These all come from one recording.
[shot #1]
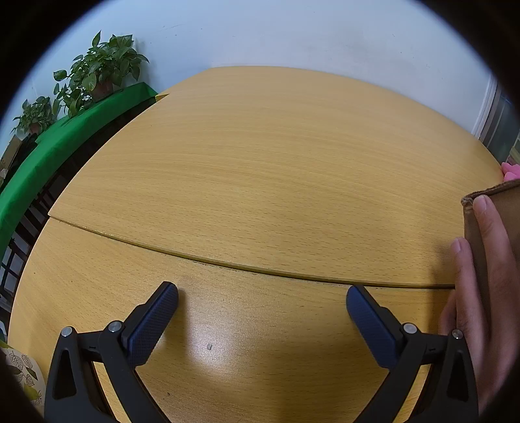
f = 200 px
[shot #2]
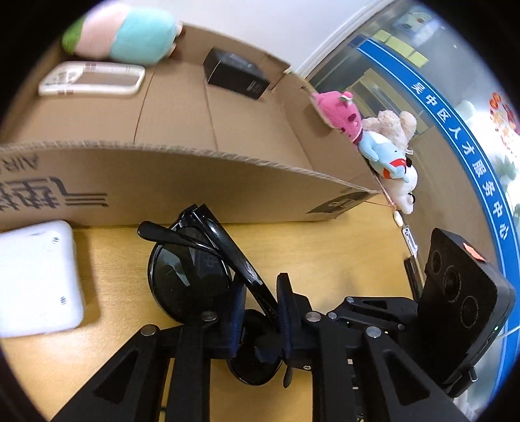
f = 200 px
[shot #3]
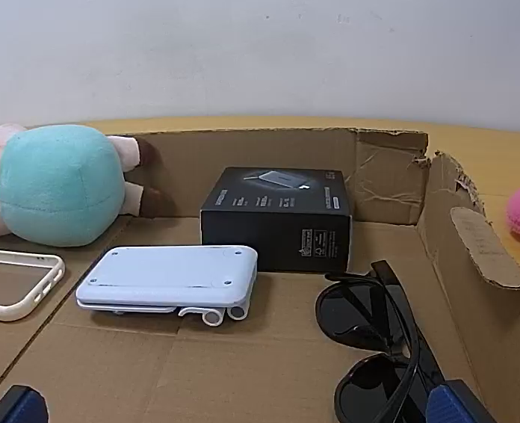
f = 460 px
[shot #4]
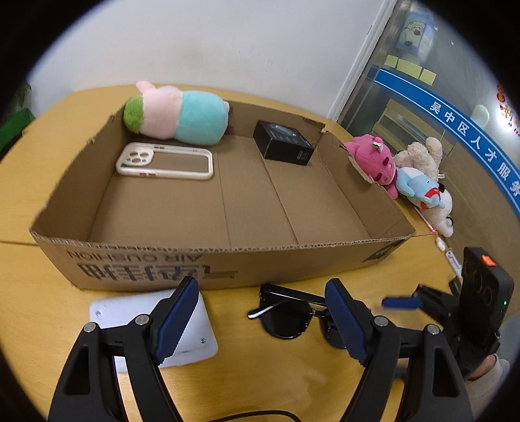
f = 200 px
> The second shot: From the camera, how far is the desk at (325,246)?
approximately 9.3 inches
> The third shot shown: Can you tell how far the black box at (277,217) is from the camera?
approximately 11.6 inches
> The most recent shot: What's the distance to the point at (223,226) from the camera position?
approximately 9.2 inches
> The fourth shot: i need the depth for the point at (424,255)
approximately 14.9 inches
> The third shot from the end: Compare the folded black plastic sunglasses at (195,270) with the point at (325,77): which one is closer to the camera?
the folded black plastic sunglasses at (195,270)
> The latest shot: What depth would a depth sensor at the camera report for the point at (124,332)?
approximately 2.3 inches
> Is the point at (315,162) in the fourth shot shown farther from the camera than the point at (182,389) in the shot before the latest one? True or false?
true
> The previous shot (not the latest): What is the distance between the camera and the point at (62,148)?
approximately 12.5 inches
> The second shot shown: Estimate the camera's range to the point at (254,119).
approximately 10.7 inches
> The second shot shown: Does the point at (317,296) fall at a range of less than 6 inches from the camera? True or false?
false
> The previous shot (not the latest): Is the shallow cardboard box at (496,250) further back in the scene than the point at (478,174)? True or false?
false
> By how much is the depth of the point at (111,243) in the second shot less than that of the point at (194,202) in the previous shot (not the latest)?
11.7 inches
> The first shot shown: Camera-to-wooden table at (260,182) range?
approximately 6.2 inches
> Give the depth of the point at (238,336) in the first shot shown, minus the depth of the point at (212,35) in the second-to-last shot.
-28.3 inches
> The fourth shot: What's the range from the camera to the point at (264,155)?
approximately 14.2 inches
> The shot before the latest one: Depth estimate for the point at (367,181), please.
approximately 15.0 inches
